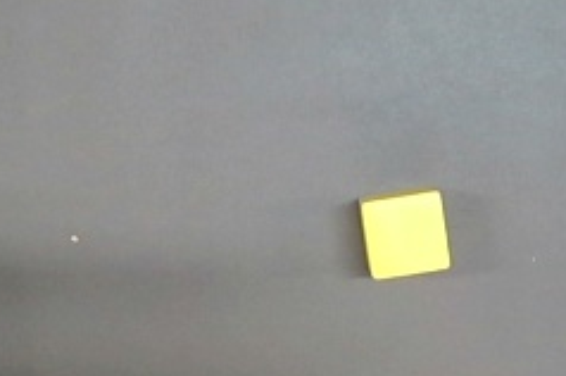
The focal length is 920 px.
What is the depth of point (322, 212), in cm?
62.5
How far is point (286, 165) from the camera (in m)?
0.620
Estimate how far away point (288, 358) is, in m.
0.643
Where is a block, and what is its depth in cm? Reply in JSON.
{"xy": [407, 236], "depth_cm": 57.3}
